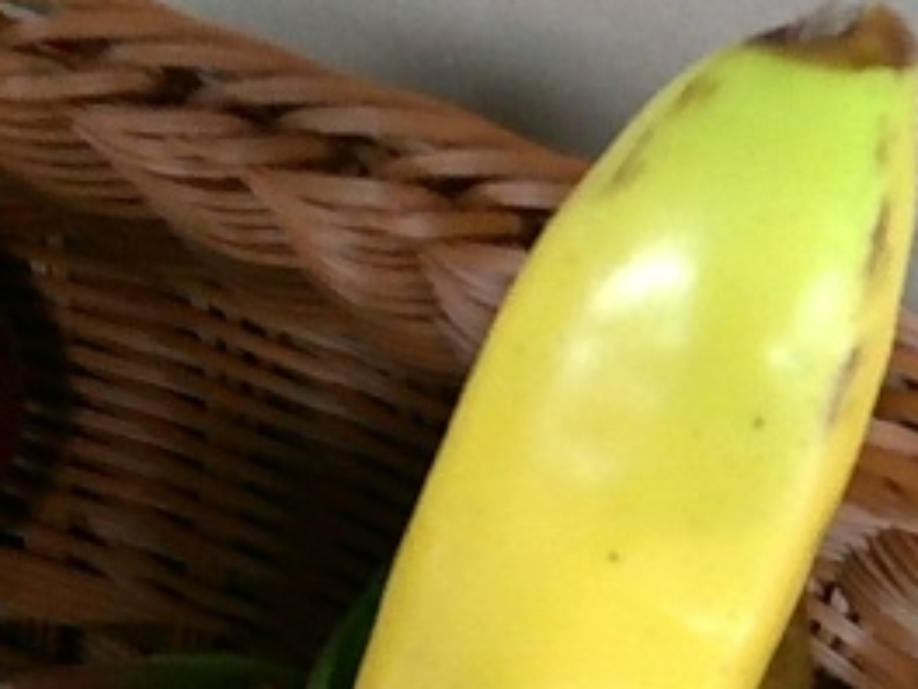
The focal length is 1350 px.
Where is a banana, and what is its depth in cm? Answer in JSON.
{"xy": [648, 450], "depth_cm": 11.7}
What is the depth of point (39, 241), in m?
0.209
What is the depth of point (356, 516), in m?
0.214
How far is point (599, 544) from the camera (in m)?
0.120
